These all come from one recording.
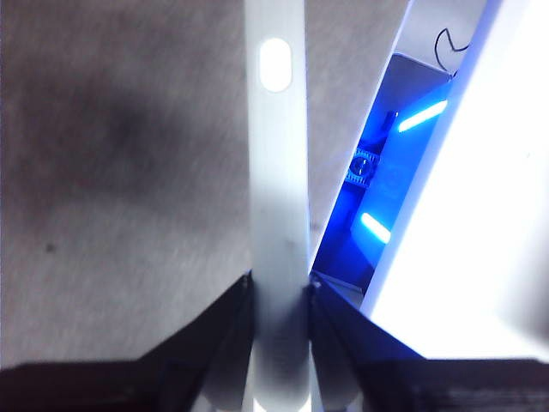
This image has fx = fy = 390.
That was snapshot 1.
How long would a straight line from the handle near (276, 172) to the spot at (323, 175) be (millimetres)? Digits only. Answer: 133
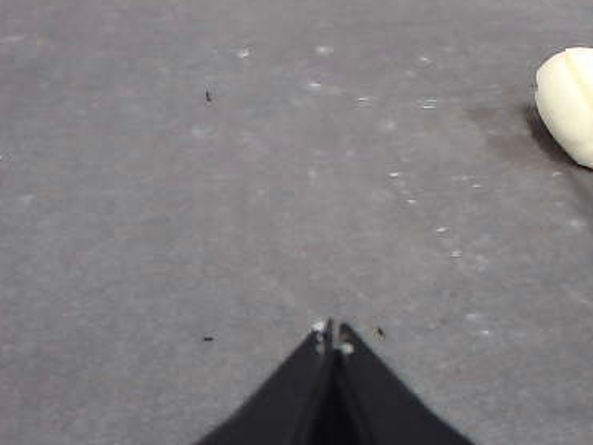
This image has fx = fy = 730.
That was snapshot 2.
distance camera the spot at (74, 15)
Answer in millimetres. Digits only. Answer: 648
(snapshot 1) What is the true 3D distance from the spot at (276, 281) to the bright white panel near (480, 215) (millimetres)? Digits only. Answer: 192
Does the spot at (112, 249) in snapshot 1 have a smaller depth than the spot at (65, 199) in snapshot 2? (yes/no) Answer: yes
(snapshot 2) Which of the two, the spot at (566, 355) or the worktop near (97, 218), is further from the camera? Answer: worktop near (97, 218)
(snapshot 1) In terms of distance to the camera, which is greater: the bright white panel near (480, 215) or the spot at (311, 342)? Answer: bright white panel near (480, 215)
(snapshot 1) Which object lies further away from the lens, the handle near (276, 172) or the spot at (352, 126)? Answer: spot at (352, 126)
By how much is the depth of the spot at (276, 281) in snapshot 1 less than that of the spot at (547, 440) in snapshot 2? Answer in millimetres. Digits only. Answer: 146
